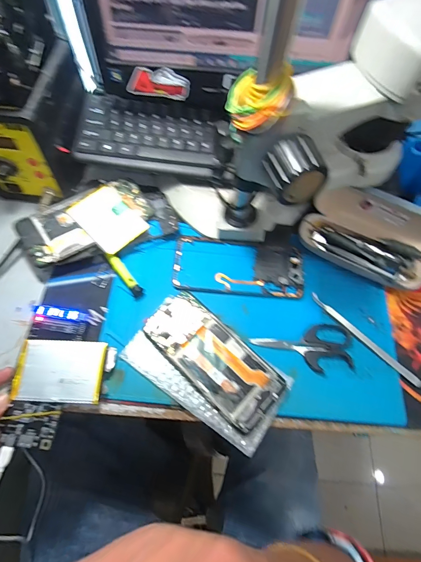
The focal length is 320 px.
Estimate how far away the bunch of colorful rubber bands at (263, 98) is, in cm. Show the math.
Edge pixels: (252, 68), (252, 132)
Real size across the view ≈ 5.4 cm
Apparent size = 132 - 68 = 64 px
Depth = focal length * real size / apparent size = 320 * 5.4 / 64 = 27.0 cm
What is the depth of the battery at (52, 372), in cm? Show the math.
Edge pixels: (15, 370), (103, 375)
Real size across the view ≈ 9.3 cm
Apparent size = sqrt((103 - 15)^2 + (375 - 370)^2) = 88 px
Depth = focal length * real size / apparent size = 320 * 9.3 / 88 = 33.8 cm
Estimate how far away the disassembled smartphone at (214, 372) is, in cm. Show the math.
Edge pixels: (156, 310), (268, 411)
Real size across the view ≈ 16.7 cm
Apparent size = sqrt((268 - 156)^2 + (411 - 310)^2) = 151 px
Depth = focal length * real size / apparent size = 320 * 16.7 / 151 = 35.4 cm
